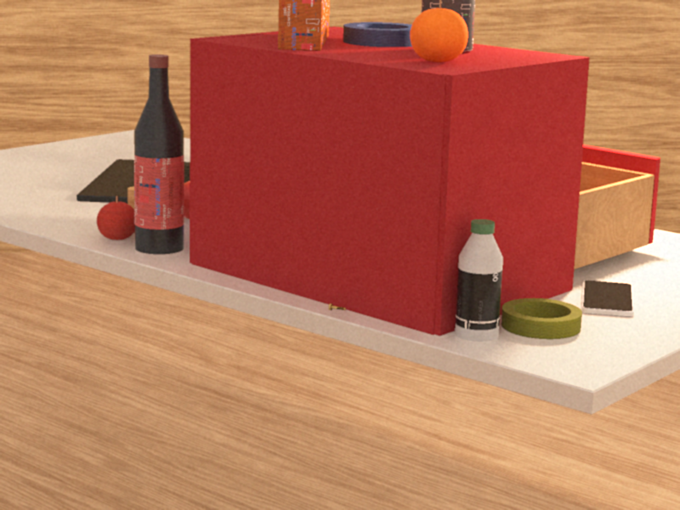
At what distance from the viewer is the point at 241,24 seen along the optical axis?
4.532 meters

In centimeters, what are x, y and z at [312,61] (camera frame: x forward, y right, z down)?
(188.5, -3.7, -25.8)

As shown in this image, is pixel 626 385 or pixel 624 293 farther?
pixel 624 293

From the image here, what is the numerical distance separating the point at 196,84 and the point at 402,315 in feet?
1.565

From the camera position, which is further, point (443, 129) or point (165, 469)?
point (165, 469)

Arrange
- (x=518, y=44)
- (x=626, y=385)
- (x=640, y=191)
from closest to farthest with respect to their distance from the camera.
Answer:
(x=626, y=385) → (x=640, y=191) → (x=518, y=44)

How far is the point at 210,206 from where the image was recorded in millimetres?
2072

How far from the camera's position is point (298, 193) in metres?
1.945

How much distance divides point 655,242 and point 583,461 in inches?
34.00

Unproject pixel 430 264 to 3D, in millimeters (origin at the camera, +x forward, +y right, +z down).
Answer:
(1807, 116, 13)

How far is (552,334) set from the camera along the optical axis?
1821 millimetres

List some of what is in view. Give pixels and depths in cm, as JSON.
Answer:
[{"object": "bottle", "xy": [159, 168], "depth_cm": 213.8}]

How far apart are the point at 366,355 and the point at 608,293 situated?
1.738 metres

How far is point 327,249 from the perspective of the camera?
192.6 cm

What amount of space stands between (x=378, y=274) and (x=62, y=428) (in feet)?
4.913

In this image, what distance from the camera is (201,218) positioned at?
2090mm

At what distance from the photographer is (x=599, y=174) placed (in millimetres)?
2274

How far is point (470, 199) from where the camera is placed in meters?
1.814
